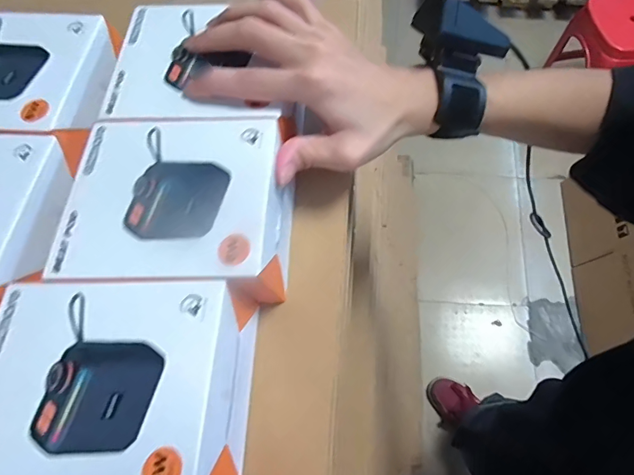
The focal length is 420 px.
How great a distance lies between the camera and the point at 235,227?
23.8cm

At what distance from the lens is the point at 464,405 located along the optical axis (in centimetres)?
118.7

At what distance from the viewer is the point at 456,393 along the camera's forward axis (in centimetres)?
120.4

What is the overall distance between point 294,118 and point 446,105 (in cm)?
10.3

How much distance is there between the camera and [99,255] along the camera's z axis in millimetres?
245

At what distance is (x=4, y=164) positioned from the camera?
27.8 cm

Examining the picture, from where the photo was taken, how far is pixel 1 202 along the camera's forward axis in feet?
0.886

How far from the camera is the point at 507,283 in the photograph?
1334 millimetres

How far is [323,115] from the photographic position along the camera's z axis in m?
0.257

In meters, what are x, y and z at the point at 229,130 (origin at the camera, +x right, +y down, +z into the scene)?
(-0.050, -0.065, 0.260)

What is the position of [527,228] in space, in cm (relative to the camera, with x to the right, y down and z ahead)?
(69.3, -2.8, 129.9)

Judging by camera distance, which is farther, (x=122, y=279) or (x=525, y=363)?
(x=525, y=363)

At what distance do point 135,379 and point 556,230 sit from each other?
4.394 ft

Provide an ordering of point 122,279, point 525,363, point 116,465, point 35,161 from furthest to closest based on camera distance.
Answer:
1. point 525,363
2. point 35,161
3. point 122,279
4. point 116,465

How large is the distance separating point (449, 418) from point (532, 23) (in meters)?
1.658

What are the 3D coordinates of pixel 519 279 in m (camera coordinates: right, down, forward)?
(0.679, 0.141, 1.338)

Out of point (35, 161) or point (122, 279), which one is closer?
point (122, 279)

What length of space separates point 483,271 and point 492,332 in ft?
0.639

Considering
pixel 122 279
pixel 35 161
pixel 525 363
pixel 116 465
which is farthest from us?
pixel 525 363

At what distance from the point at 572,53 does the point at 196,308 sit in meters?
1.741

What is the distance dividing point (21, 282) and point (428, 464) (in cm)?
123.4

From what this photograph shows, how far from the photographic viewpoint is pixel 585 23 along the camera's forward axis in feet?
3.892

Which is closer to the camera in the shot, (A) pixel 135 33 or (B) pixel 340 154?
(B) pixel 340 154
